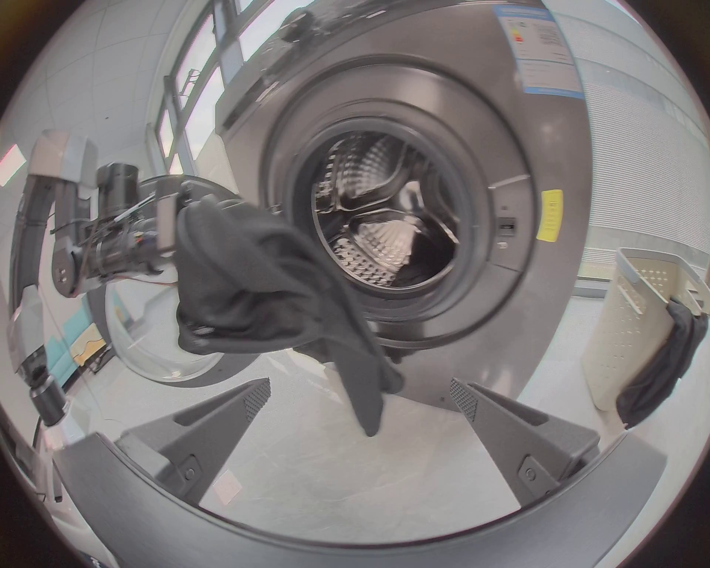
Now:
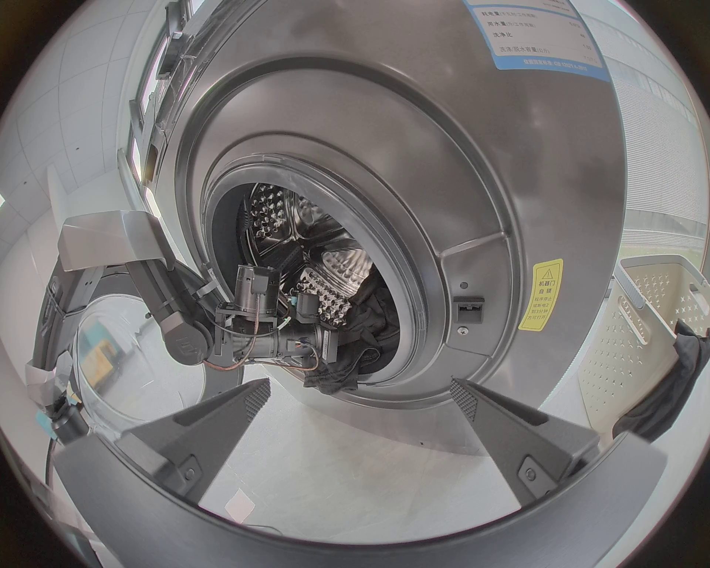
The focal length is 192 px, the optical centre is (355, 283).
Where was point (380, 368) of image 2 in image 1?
[428, 296]
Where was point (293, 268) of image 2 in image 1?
[330, 236]
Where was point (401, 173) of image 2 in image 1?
[473, 137]
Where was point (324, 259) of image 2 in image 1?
[360, 230]
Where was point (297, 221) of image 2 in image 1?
[341, 193]
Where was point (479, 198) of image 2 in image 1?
[512, 154]
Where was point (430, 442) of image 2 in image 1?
[452, 397]
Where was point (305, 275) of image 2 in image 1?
[339, 245]
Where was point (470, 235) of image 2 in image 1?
[508, 174]
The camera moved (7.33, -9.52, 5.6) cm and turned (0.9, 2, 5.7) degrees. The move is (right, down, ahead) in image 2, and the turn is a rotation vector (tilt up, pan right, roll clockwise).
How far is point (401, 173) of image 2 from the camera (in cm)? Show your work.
In image 1: (473, 137)
Lens distortion: too large to triangulate
Depth ≈ 9.7 cm
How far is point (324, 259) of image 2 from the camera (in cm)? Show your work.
In image 1: (360, 230)
Lens distortion: small
With the camera's turn undone = (360, 230) rotated by (-0.9, -2, -5.7) degrees = (348, 233)
Parallax in y = 233 − 259 = -26 px
Pixels from centre = 233 − 283 = -50 px
Depth = (focal length × move down − pixels from centre × move ahead) ÷ parallax = (192 × (-9.52) − (-50) × 5.6) ÷ (-26) = (-1827.84 − (-280)) ÷ (-26) = -1547.84 ÷ (-26) = 59.5 cm
